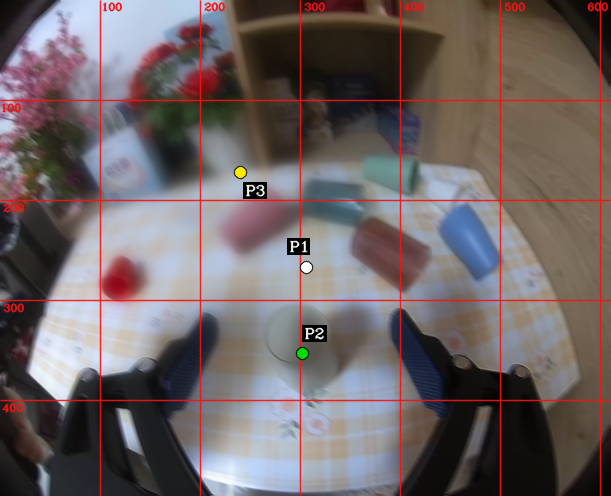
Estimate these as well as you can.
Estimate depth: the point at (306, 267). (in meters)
0.348

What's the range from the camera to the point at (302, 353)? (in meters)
0.165

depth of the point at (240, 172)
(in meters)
0.542

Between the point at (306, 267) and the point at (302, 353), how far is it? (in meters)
0.190

